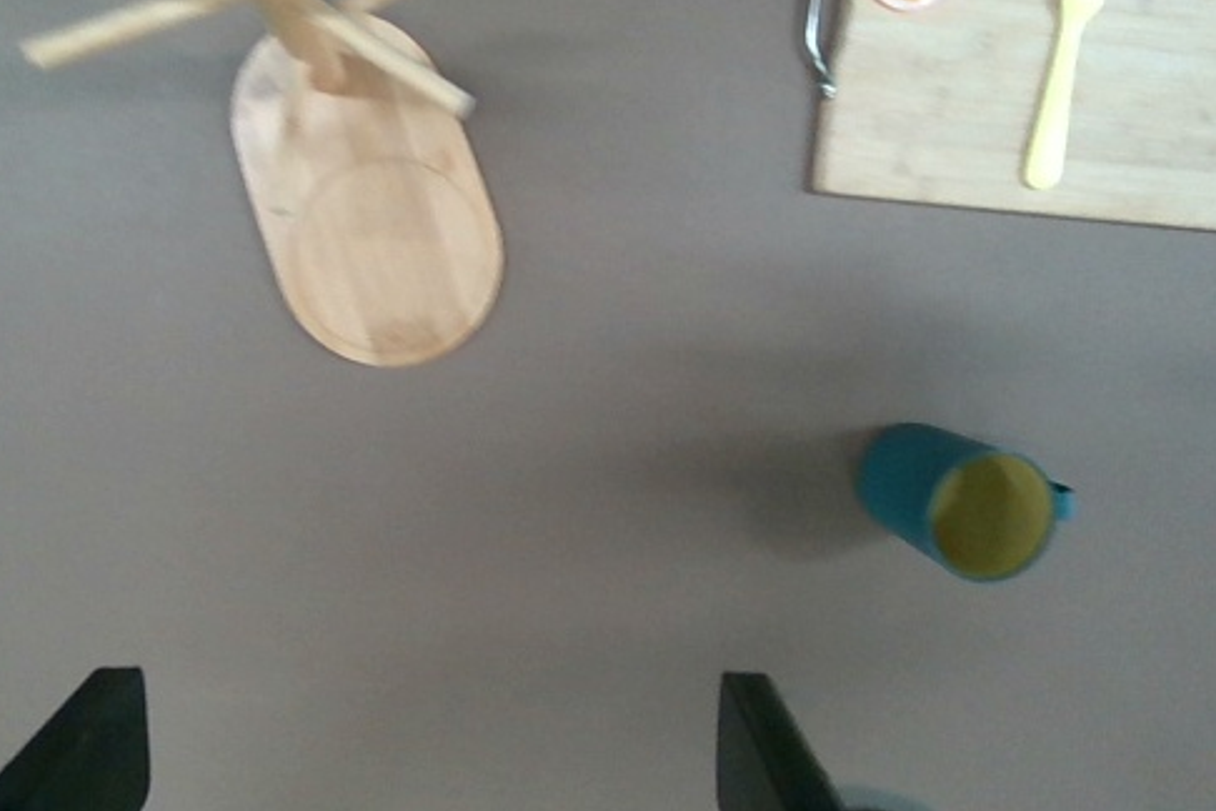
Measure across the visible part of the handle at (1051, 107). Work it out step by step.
Real size ≈ 10.5 cm
Edge pixels: (1040, 190), (1063, 24)
Size in pixels = √((1063 − 1040)² + (190 − 24)²) = 168 px
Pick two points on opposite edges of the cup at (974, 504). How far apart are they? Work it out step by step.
Real size ≈ 12.1 cm
Edge pixels: (876, 437), (1042, 552)
Size in pixels = √((1042 − 876)² + (552 − 437)²) = 202 px
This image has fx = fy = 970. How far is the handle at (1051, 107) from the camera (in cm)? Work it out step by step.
Depth = focal length × real size / size in pixels = 970 × 10.5 / 168 = 60.6 cm
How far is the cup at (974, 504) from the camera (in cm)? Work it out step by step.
Depth = focal length × real size / size in pixels = 970 × 12.1 / 202 = 58.1 cm
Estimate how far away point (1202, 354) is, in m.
0.67
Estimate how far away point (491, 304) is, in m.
0.62
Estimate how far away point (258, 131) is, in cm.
58.3
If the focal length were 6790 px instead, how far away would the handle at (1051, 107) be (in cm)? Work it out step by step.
Depth = focal length × real size / size in pixels = 6790 × 10.5 / 168 = 424.4 cm
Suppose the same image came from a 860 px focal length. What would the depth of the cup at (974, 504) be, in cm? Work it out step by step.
Depth = focal length × real size / size in pixels = 860 × 12.1 / 202 = 51.5 cm
